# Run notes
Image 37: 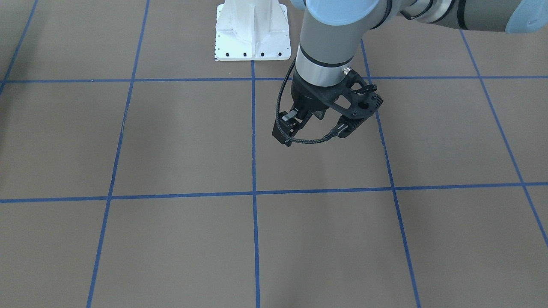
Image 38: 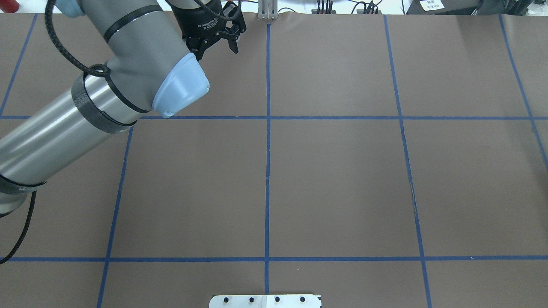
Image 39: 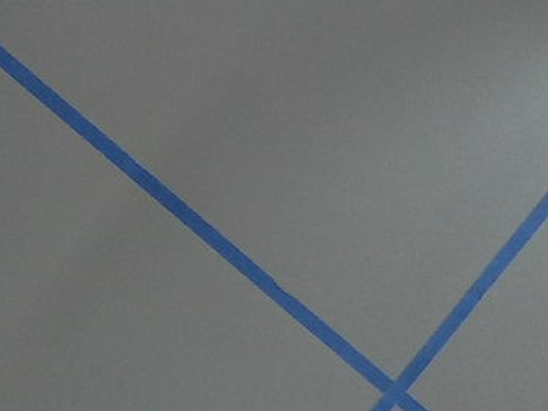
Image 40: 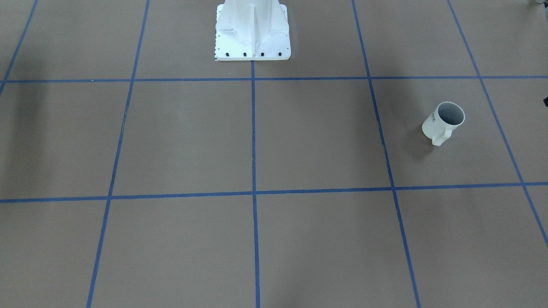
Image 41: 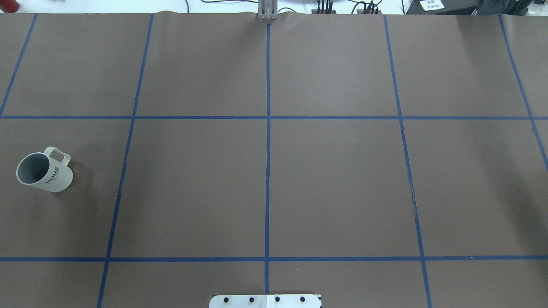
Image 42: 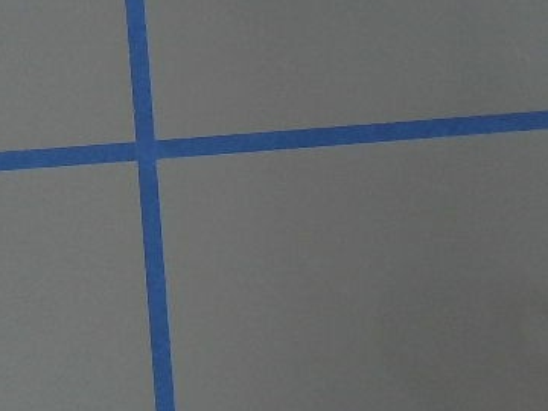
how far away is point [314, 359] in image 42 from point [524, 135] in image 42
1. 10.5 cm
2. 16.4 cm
2
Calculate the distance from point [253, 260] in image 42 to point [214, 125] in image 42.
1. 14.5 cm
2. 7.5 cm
2
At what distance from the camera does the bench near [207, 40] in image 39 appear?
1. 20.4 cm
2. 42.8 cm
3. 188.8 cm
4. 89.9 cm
2
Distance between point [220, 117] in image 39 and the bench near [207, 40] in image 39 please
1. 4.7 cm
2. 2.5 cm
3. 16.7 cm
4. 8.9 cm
1
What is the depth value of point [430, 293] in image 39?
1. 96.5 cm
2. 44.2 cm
2
